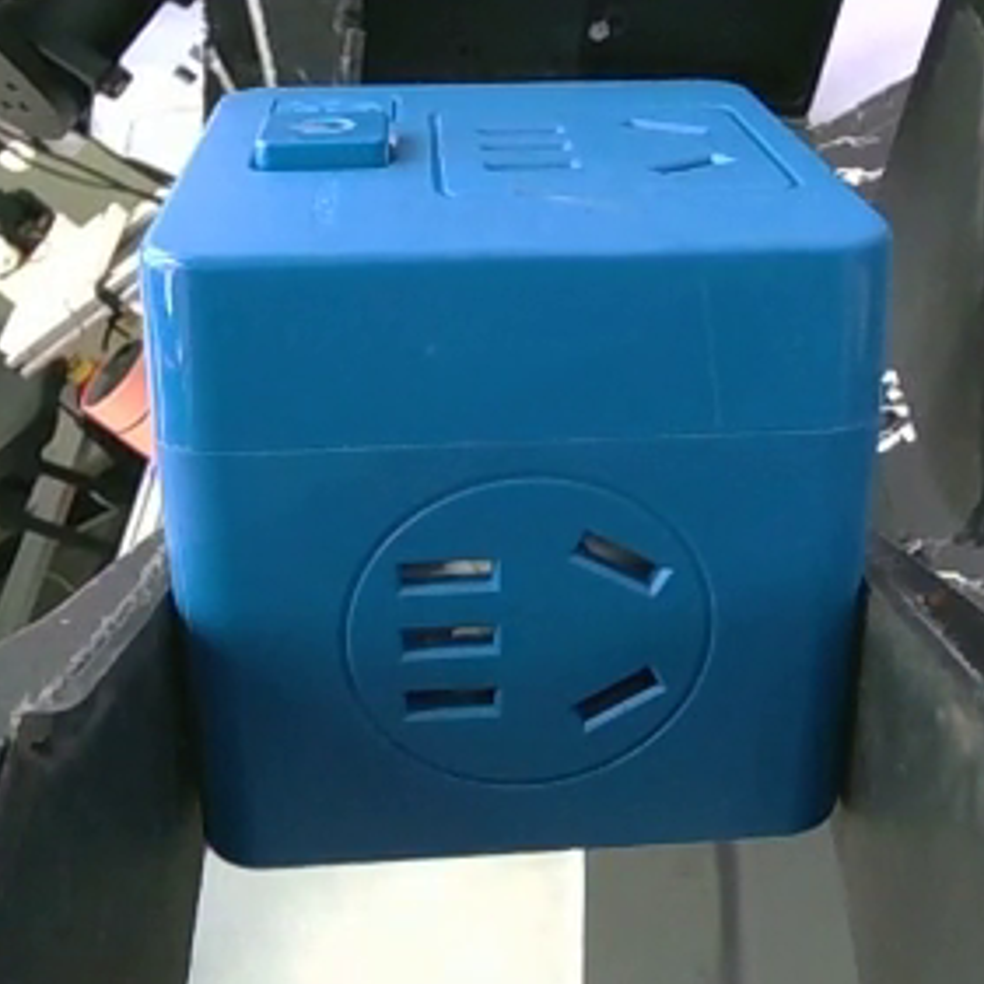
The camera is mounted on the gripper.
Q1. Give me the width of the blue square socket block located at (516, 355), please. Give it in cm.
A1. 5.6 cm

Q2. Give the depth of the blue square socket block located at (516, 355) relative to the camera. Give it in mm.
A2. 104 mm

